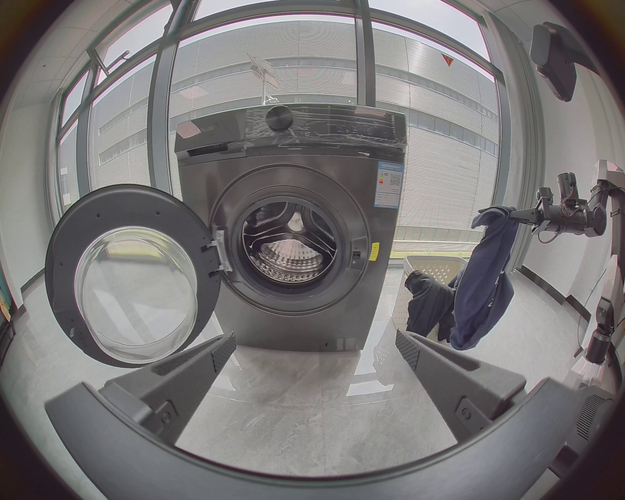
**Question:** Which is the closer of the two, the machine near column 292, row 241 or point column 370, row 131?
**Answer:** Point column 370, row 131.

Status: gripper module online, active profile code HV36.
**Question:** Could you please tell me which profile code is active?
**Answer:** The active profile code is HV36.

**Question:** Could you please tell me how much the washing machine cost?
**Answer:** I'm sorry, but the photo can't tell me how much the washing machine cost.

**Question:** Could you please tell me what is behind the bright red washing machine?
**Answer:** The washing machine is actually dark grey, and behind it are large windows with a building outside.

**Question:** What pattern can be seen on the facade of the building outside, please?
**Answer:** Fine horizontal lines

